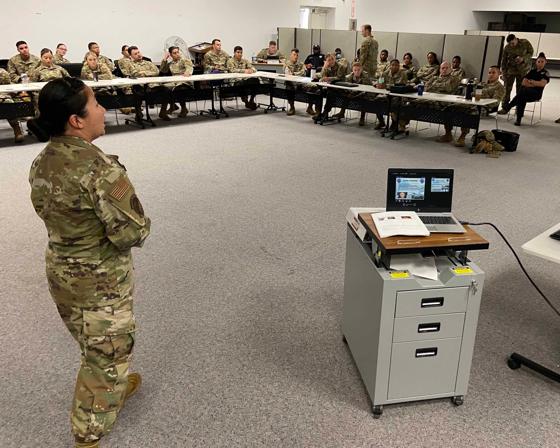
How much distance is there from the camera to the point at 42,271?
3096mm

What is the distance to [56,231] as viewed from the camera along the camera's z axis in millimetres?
1485

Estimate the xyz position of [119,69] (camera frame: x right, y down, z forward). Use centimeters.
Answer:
(-319, -306, 907)

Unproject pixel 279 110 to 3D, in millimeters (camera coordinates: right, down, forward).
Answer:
(-8, -2283, 9188)

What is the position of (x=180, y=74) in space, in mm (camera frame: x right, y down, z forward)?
(-1930, -2883, 8836)

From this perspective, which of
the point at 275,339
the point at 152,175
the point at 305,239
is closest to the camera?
the point at 275,339

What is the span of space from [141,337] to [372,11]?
49.2 feet

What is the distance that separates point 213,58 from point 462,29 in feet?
32.3

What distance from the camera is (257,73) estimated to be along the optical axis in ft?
29.2

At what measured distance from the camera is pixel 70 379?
2139 mm

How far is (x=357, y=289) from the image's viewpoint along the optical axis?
6.80ft

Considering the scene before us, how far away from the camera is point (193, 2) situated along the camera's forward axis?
36.3 ft

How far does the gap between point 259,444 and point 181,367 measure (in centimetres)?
60

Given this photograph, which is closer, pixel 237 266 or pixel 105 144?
pixel 237 266

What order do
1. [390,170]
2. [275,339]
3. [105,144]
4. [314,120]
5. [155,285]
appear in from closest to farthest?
[390,170] → [275,339] → [155,285] → [105,144] → [314,120]

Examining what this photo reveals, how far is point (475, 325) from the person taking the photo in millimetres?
1865

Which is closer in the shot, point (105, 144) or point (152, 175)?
point (152, 175)

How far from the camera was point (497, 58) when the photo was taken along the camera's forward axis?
30.5ft

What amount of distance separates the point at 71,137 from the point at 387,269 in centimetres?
122

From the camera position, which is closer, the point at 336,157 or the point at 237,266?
the point at 237,266

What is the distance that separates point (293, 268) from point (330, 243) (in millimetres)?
500

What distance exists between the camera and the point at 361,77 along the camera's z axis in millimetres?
7945

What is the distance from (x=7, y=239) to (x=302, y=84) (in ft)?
20.3
